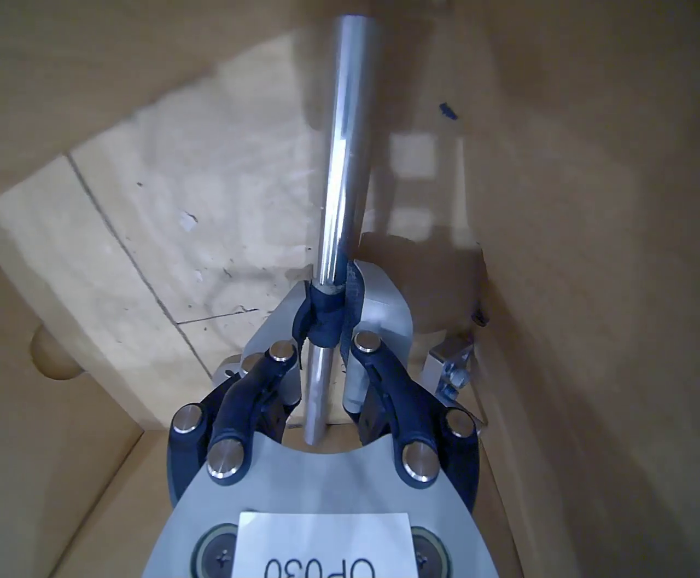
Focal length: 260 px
please estimate depth for the spot at column 91, row 512
A: 19.3 cm
B: 31.6 cm
A: 19.3 cm
The spot at column 143, row 415 is how far from the spot at column 138, row 241?
A: 9.0 cm
B: 18.2 cm
B: 18.2 cm
Quick one: depth of the spot at column 143, row 415?
A: 23.3 cm
B: 46.5 cm
C: 11.7 cm
D: 5.9 cm
A: 23.3 cm
Quick one: depth of the spot at column 69, row 231?
A: 22.6 cm
B: 14.7 cm
B: 14.7 cm
